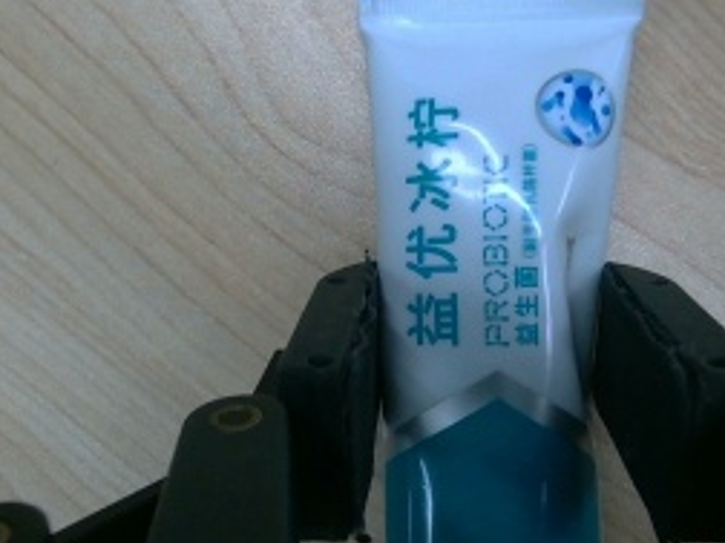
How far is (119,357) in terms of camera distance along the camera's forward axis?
118mm

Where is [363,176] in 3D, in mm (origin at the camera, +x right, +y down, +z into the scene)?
(1, -17, 111)

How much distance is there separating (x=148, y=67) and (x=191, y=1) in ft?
0.046

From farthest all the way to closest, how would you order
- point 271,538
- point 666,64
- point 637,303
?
1. point 666,64
2. point 637,303
3. point 271,538

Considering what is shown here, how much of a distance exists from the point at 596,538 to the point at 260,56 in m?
0.095

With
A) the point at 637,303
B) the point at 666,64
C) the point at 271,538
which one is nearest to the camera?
the point at 271,538

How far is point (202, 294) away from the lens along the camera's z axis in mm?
116

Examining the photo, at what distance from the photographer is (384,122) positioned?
8.4 cm

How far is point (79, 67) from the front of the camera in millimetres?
118

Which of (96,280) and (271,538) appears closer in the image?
(271,538)

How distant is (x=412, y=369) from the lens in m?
0.082

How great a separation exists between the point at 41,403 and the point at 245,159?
0.058 metres

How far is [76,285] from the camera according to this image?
4.69 inches

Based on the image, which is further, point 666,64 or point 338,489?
point 666,64

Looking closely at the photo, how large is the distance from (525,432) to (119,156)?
0.281ft

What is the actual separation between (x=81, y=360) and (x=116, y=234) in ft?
0.078

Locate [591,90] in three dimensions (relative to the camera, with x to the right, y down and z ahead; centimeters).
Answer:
(3.3, -2.6, 8.8)

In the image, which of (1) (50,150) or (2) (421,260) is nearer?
(2) (421,260)

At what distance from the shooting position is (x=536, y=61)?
0.092m

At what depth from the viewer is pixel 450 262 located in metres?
0.080

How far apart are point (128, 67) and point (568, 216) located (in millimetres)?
84

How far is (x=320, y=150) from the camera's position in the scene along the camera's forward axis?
4.42 inches

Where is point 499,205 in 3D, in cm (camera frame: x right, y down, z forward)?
(1.8, -0.8, 7.9)
